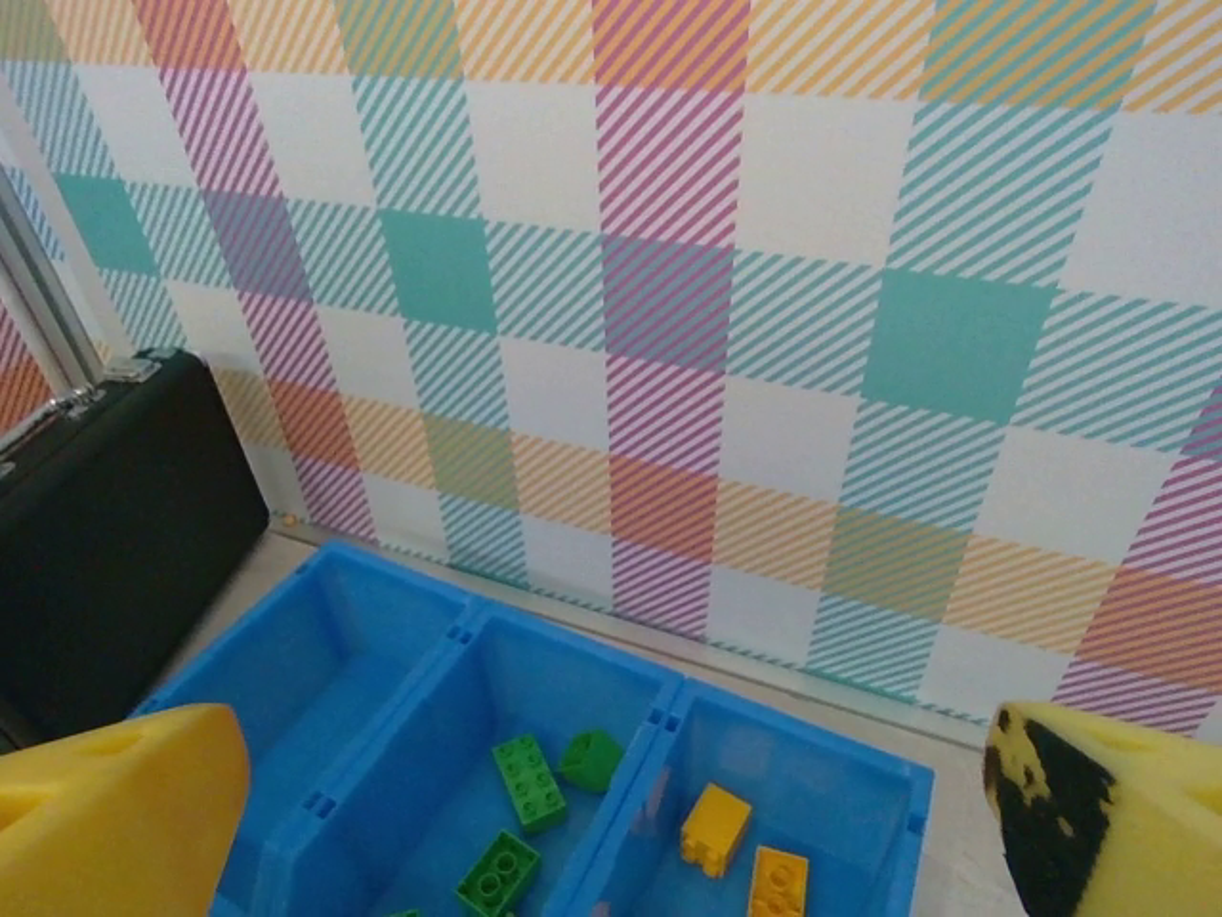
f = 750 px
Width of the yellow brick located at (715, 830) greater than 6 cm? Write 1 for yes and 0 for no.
0
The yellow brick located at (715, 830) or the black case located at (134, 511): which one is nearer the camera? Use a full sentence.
Depth-wise, of the yellow brick located at (715, 830) and the black case located at (134, 511), the nearer is the yellow brick.
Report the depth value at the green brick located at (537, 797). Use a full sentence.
The distance from the camera to the green brick located at (537, 797) is 0.514 m.
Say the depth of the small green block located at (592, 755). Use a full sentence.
The camera is separated from the small green block located at (592, 755) by 0.532 m.
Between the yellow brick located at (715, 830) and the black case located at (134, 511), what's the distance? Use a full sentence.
The direct distance between the yellow brick located at (715, 830) and the black case located at (134, 511) works out to 0.489 m.
